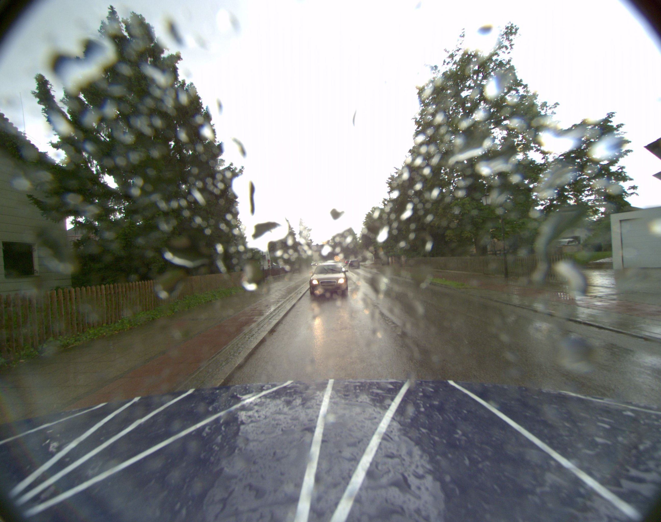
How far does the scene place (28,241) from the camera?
7838 mm

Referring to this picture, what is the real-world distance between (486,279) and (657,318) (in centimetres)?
858

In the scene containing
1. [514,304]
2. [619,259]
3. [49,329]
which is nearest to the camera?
[49,329]

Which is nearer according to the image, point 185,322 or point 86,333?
point 86,333

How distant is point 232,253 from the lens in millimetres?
11620

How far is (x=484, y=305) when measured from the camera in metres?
7.33

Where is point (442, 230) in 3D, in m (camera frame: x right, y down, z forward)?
(9.93, -2.96, 20.91)

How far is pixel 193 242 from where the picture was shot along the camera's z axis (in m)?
9.24

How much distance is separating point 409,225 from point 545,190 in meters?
9.10

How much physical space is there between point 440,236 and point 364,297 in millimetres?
15028

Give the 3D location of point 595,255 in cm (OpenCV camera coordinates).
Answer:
(1939, -63, 1704)

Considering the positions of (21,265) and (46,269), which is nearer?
(21,265)

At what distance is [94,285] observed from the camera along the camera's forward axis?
422 inches

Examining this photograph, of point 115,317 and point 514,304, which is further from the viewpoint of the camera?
point 514,304

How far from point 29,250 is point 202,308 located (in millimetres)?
5953

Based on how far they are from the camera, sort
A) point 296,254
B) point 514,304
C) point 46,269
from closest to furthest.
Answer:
point 514,304
point 46,269
point 296,254

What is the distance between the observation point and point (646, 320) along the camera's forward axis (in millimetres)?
4859

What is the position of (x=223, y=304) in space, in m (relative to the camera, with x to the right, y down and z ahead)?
(-4.61, 1.73, 9.82)

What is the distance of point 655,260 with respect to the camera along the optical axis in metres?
9.89

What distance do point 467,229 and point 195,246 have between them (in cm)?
1630

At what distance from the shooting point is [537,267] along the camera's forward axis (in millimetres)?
9886

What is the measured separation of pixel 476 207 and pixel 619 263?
7.12 m

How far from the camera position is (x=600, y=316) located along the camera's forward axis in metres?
5.39
